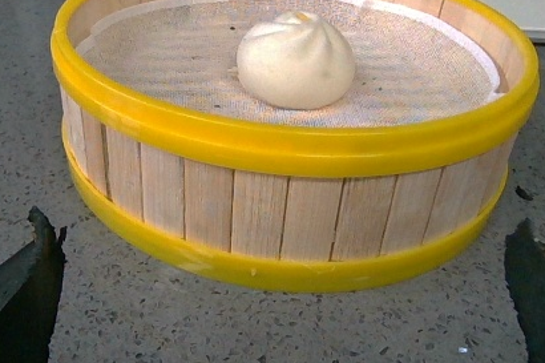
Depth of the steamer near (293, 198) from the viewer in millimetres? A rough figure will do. 170 mm.
